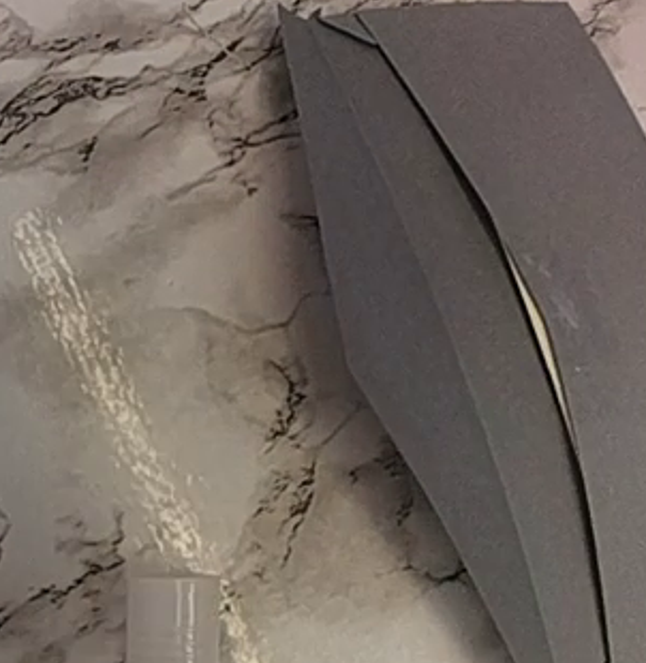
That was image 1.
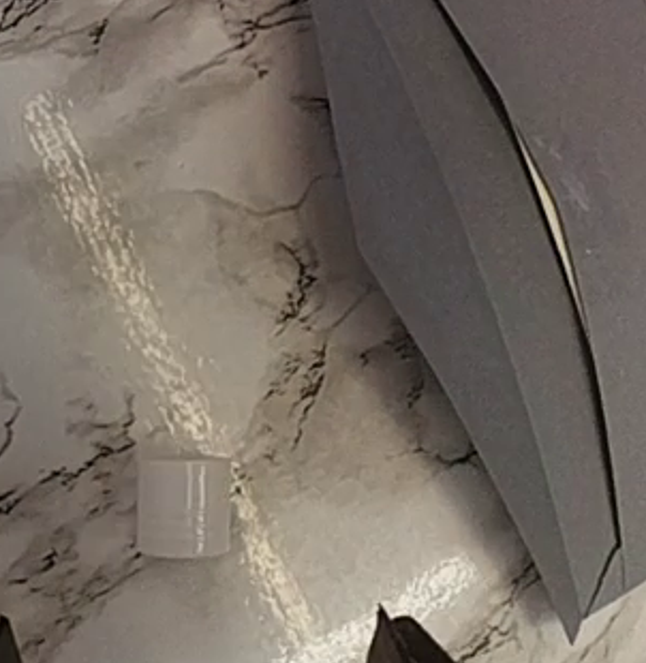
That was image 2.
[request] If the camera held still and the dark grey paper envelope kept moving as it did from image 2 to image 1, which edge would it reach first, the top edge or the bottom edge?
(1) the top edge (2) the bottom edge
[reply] (2)
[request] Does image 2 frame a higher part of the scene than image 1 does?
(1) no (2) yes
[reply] (1)
